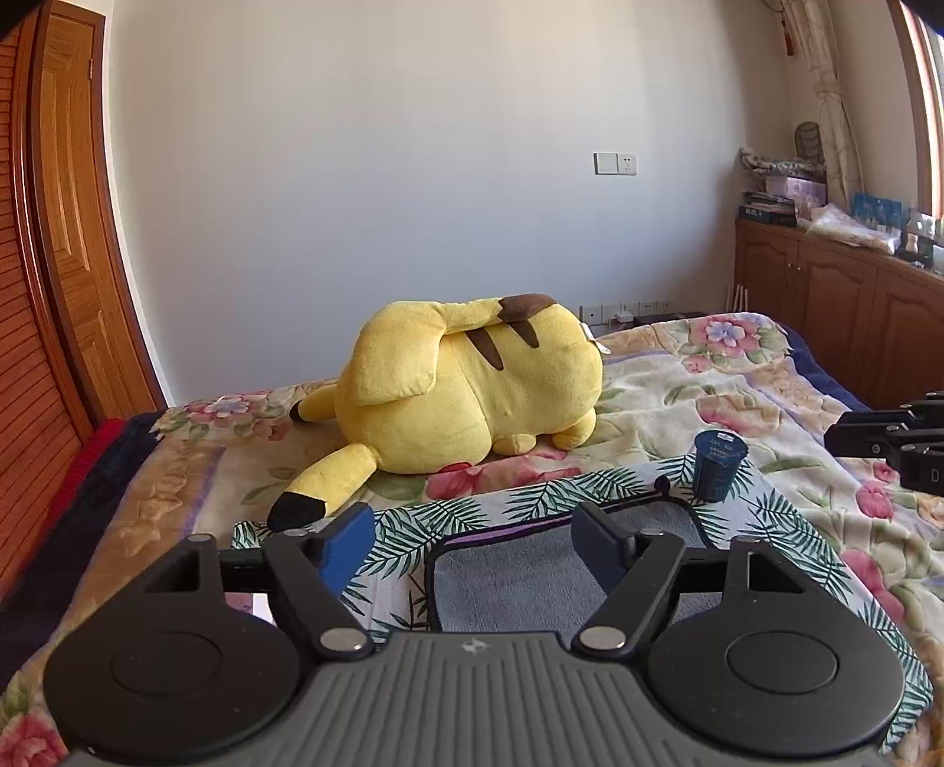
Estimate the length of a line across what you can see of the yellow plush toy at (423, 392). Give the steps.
Actual size ≈ 22.8 cm
Opposite edges: (397, 301), (445, 468)
Size in pixels = √((445 − 397)² + (468 − 301)²) = 174 px
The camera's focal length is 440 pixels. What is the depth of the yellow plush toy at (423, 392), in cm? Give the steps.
Depth = focal length × actual size ÷ size in pixels = 440 × 22.8 ÷ 174 = 57.7 cm
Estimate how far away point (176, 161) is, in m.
1.11
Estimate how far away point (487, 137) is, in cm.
127.3
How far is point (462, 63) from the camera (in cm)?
113.1
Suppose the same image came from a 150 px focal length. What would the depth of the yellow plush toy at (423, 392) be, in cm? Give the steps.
Depth = focal length × actual size ÷ size in pixels = 150 × 22.8 ÷ 174 = 19.7 cm
